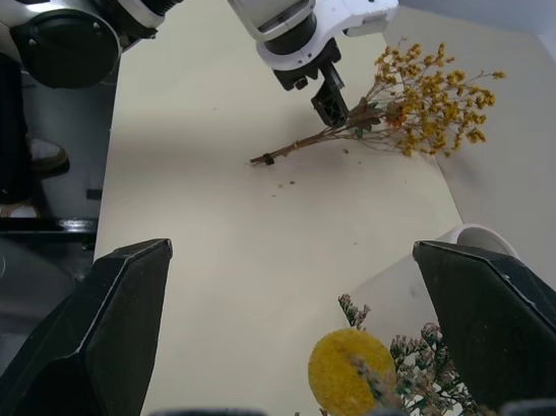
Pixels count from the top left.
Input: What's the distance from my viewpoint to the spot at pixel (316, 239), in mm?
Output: About 392 millimetres from the camera.
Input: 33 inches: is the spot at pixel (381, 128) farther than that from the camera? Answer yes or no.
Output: No.
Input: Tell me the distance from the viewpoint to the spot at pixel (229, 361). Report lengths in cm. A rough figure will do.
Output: Roughly 30 centimetres.
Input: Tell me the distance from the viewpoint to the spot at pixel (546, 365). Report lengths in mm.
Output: Estimated at 62 millimetres.
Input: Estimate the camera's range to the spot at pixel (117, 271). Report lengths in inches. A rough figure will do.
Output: It's roughly 3 inches from the lens.
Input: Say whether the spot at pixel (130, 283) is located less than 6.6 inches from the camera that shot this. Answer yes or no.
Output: Yes.
